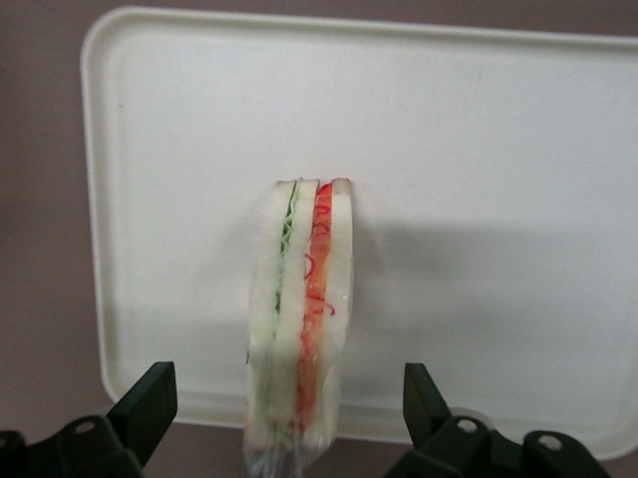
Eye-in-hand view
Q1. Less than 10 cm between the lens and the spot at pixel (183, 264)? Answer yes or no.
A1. No

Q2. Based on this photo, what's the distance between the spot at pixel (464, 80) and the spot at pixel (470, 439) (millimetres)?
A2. Going straight from the spot at pixel (464, 80) to the spot at pixel (470, 439) covers 198 mm.

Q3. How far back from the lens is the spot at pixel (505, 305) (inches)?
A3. The spot at pixel (505, 305) appears at a camera distance of 10.0 in.

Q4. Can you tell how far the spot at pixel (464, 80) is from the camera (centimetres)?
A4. The estimated depth of the spot at pixel (464, 80) from the camera is 22.4 cm.

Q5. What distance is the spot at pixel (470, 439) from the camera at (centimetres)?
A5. The camera is separated from the spot at pixel (470, 439) by 9.8 cm.

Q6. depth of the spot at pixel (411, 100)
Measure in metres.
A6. Measured from the camera, the spot at pixel (411, 100) is 0.228 m away.

